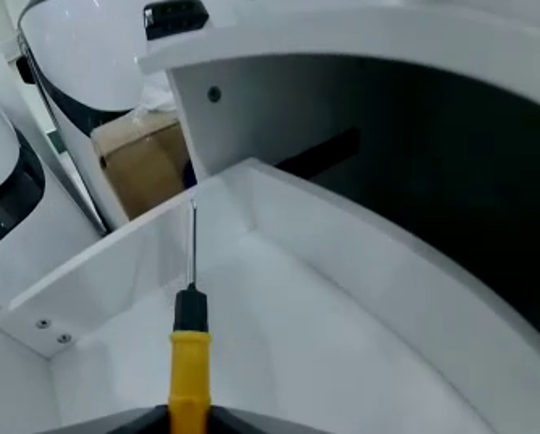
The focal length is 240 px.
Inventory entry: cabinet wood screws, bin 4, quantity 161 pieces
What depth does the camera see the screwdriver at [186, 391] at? 0.082 m.
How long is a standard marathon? A standard marathon is about 42.2 kilometres long.
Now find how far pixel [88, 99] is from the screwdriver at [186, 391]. 0.635 m.
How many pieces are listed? The entry lists 161 pieces.
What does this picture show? A yellow and black screwdriver is held over an empty, open white drawer, with a cardboard box and white objects behind it.
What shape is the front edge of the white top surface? A smooth curve
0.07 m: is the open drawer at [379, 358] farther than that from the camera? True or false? True.
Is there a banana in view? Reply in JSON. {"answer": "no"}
